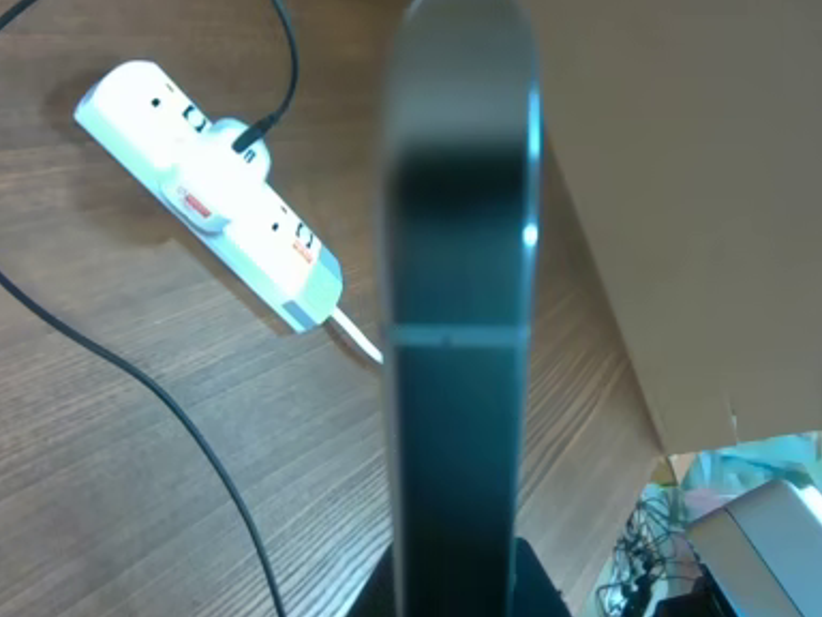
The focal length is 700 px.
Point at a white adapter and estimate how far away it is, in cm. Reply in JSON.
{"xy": [142, 118], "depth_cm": 41.8}
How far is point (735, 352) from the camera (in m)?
0.891
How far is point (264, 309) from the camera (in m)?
0.492
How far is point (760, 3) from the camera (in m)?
0.738
